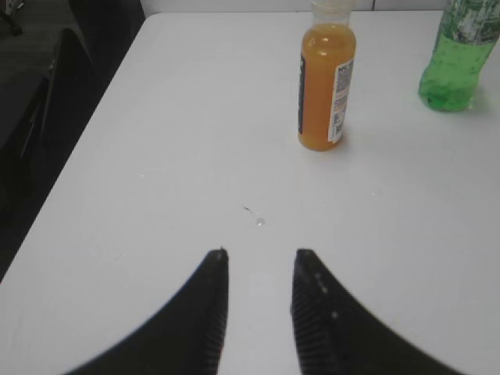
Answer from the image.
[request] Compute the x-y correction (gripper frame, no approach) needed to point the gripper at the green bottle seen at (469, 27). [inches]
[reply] Move the gripper 8.4in right and 3.0in up.
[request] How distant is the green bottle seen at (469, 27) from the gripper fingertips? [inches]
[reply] 15.3in.
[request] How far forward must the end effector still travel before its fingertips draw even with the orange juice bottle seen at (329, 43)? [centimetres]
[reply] 26.2cm ahead.
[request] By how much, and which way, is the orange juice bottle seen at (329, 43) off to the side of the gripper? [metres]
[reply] 0.065m right, roughly.
